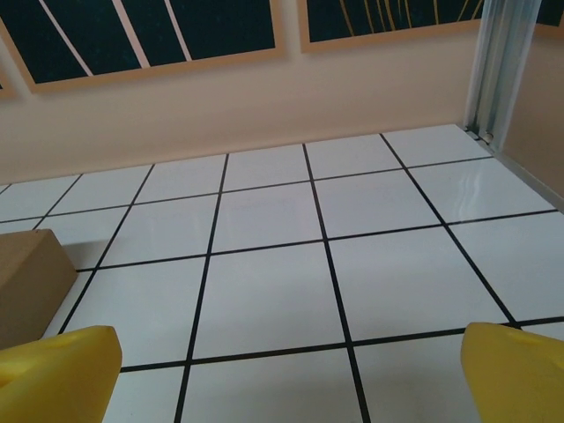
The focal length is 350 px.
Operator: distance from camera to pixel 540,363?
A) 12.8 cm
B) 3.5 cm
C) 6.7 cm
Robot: C
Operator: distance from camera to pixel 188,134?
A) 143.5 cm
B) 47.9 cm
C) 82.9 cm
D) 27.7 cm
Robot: B
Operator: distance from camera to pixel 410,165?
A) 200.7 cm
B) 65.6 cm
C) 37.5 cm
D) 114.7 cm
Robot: C
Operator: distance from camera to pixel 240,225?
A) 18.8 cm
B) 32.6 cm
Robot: B
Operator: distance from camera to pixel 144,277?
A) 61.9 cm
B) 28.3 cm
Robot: B
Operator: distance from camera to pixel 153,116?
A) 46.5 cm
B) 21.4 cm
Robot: A
